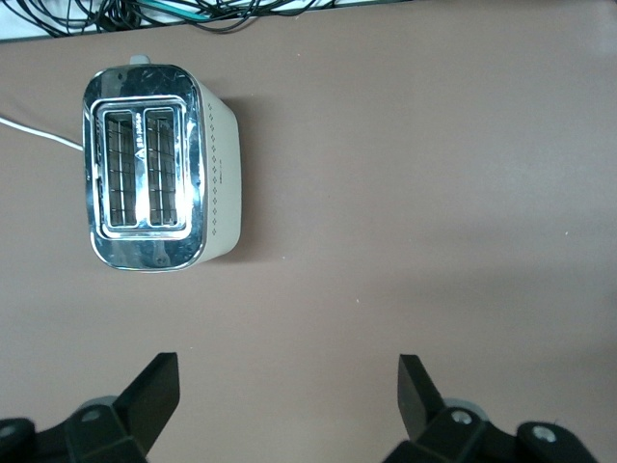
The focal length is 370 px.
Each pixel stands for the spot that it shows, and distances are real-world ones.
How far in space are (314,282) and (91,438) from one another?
0.53 m

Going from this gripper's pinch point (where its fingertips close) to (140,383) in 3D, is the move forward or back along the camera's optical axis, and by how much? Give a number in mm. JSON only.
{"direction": "back", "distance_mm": 41}

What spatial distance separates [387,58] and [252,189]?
0.30 meters

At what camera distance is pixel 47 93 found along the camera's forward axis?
2.091 feet

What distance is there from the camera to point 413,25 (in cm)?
57.9

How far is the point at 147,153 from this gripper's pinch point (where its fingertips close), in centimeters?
38.3

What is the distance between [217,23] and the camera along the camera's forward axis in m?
0.60

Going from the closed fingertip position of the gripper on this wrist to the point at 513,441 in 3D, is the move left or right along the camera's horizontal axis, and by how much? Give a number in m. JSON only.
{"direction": "right", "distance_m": 0.065}

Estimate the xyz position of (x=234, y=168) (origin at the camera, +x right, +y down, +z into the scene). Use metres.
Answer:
(-0.115, -0.101, 0.561)

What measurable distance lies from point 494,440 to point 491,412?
0.61 meters

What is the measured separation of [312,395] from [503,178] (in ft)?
1.55

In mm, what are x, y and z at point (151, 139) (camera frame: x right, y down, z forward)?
(-201, -121, 467)

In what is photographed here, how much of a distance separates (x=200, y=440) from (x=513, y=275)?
1.977 ft

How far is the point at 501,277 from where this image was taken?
592 mm

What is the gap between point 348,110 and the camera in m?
0.60

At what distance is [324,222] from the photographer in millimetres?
611

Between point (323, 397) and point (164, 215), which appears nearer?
point (164, 215)

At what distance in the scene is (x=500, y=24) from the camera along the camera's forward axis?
0.57 m

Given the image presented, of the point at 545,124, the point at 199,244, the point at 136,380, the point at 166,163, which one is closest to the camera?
the point at 136,380

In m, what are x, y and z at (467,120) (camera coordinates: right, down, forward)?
(0.243, -0.181, 0.581)

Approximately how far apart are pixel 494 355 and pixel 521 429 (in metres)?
0.57

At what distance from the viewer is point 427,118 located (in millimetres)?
586

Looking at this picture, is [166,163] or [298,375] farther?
[298,375]

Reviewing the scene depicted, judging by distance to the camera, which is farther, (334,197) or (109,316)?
(109,316)

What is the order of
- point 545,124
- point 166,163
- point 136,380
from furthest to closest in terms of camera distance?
point 545,124
point 166,163
point 136,380

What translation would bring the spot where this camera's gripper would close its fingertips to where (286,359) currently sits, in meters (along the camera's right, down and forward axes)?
(-0.032, 0.147, 0.469)

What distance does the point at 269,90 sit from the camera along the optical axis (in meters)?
0.60
